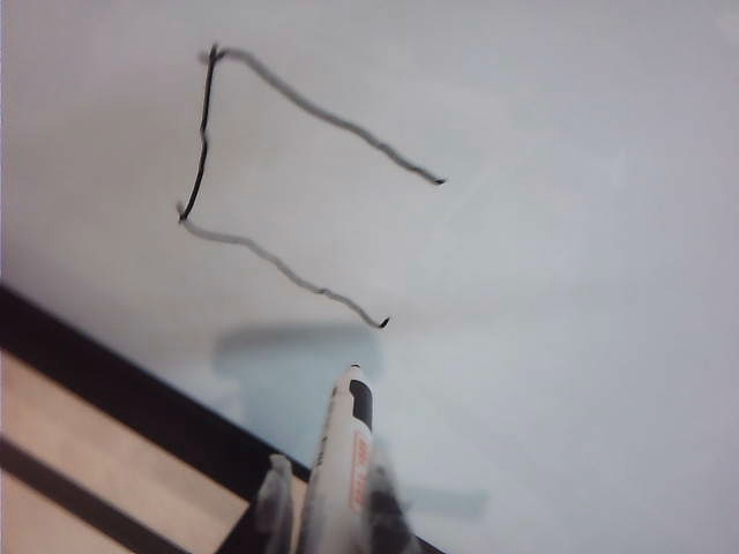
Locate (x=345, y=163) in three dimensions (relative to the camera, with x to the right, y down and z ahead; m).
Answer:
(-0.011, -0.040, 0.188)

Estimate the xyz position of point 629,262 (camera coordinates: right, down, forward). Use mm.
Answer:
(80, -4, 165)

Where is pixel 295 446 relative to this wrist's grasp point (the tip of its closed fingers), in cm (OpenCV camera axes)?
(-4.0, 6.5, 21.9)

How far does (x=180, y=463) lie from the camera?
0.32 meters

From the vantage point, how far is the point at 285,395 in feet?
0.95

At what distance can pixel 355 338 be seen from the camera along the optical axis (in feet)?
0.78

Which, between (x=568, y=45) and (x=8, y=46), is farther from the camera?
(x=8, y=46)

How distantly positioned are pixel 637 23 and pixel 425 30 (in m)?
0.06

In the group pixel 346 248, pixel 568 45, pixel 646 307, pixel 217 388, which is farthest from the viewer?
pixel 217 388

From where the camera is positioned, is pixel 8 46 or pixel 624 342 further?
pixel 8 46

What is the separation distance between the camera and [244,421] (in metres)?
0.33

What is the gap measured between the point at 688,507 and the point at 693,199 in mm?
137

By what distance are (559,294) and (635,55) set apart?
7.9 cm

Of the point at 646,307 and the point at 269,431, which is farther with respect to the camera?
the point at 269,431

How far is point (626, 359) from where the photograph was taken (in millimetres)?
185

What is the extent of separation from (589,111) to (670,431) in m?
0.12

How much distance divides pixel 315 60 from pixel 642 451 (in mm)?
189

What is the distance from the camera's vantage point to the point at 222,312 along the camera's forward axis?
0.885 feet

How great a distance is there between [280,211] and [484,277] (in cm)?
8.6

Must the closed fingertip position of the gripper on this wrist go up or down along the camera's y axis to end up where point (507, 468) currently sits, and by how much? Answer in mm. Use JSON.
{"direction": "down", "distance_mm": 53}

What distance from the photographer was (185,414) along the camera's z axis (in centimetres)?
33.5

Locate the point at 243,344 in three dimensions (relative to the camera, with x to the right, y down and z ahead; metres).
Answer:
(-0.071, 0.037, 0.278)

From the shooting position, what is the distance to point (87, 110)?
228mm

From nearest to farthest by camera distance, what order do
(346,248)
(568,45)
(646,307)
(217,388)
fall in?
(568,45) → (646,307) → (346,248) → (217,388)

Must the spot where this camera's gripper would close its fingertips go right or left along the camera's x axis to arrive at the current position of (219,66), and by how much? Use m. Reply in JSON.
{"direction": "left", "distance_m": 0.047}

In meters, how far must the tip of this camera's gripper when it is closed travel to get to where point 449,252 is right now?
0.11

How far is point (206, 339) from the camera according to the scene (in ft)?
0.95
